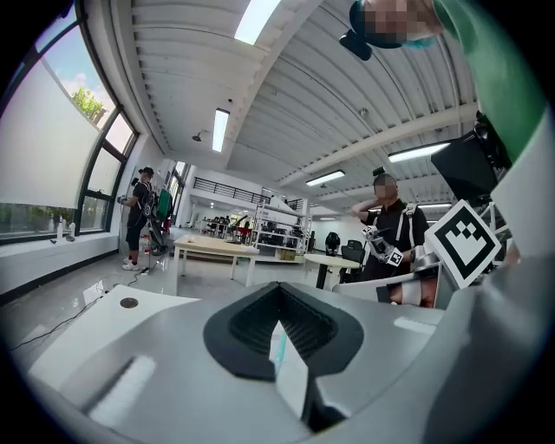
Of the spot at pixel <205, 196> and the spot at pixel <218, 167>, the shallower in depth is the spot at pixel <218, 167>.
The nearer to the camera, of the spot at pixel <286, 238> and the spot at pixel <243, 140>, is the spot at pixel <243, 140>.
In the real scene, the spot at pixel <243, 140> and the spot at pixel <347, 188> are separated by 3.48 meters, point to point.
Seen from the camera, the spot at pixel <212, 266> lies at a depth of 2.73 meters.
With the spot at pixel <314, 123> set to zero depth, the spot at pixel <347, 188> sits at 2.20 meters.
